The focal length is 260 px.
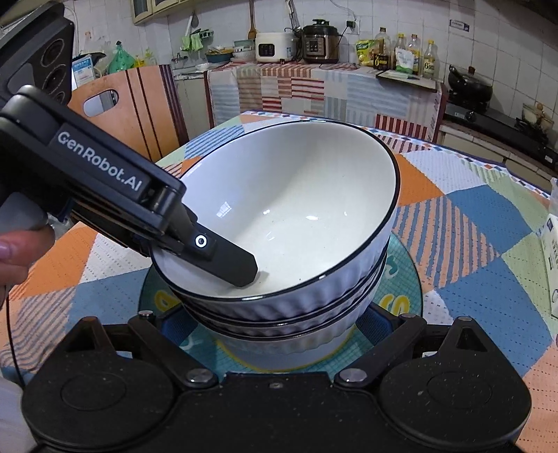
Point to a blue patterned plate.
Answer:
[400,296]

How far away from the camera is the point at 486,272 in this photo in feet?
0.688

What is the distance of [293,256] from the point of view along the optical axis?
135mm

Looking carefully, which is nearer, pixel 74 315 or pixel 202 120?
pixel 74 315

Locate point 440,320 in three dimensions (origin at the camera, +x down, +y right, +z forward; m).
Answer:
(0.067, 0.143, 0.185)

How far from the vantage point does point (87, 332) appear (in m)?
0.068

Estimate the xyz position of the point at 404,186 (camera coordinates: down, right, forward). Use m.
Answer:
(-0.078, 0.179, 0.325)

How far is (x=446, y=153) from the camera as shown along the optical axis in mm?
397

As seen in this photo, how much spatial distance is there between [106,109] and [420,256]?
67.7cm

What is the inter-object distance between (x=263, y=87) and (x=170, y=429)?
1.486 m

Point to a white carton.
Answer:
(550,258)

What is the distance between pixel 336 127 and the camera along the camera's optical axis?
0.122m

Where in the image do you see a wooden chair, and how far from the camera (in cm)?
(139, 104), 51.1 cm

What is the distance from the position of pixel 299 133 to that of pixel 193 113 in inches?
70.89

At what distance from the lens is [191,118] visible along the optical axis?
1.652 meters

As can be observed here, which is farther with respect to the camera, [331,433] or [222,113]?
[222,113]

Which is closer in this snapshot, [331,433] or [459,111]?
[331,433]

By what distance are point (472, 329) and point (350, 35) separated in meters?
1.667

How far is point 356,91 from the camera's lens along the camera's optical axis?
100.9 cm

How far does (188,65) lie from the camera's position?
178.7 centimetres
